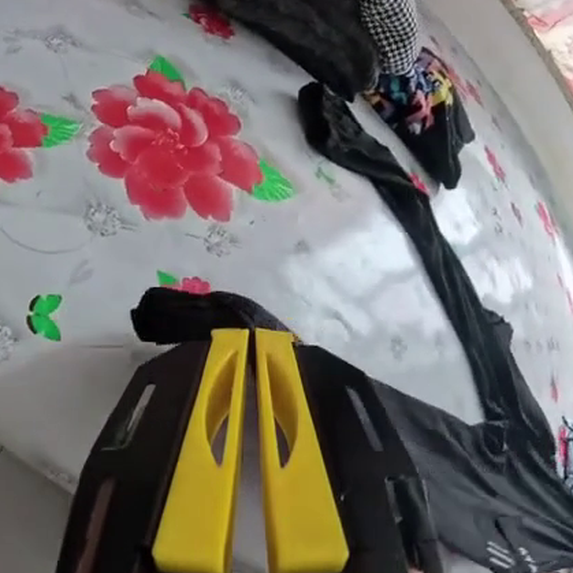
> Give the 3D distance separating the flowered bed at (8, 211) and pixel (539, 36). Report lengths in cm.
222.3 centimetres.
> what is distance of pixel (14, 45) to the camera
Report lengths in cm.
32.7 centimetres.
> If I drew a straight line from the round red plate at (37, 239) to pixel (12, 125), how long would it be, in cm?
I can't see the round red plate here.
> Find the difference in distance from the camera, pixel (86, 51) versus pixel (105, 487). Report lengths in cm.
31.8 centimetres.
